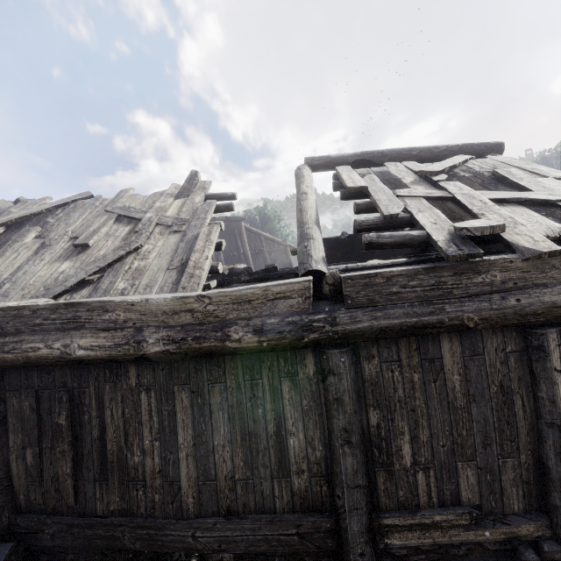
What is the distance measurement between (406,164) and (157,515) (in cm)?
819

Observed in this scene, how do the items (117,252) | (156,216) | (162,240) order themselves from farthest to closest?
(156,216), (162,240), (117,252)

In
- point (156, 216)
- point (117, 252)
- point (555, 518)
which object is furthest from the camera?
point (156, 216)

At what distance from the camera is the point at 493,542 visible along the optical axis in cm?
334

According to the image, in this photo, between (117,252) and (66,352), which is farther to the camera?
(117,252)

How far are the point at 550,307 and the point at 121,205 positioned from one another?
8627mm

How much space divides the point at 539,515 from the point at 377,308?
3036 millimetres

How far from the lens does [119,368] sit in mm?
3762

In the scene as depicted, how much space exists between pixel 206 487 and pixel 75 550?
2070 mm

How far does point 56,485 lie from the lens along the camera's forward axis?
3.81 metres

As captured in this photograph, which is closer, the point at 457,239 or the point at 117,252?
the point at 457,239

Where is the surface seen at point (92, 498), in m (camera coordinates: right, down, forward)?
(-2.53, 2.93, 3.77)

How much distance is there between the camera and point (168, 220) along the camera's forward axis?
21.2 ft

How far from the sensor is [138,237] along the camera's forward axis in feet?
19.6

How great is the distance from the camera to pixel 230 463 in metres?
3.60

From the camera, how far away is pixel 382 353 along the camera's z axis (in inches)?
135

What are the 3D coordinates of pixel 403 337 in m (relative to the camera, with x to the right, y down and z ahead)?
(1.49, 0.69, 3.39)

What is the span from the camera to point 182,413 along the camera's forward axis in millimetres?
3676

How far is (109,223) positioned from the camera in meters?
6.62

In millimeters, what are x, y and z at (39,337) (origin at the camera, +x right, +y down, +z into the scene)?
(-3215, 767, 3748)

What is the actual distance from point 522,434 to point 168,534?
454 cm

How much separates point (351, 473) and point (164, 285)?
397cm

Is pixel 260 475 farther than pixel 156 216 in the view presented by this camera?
No
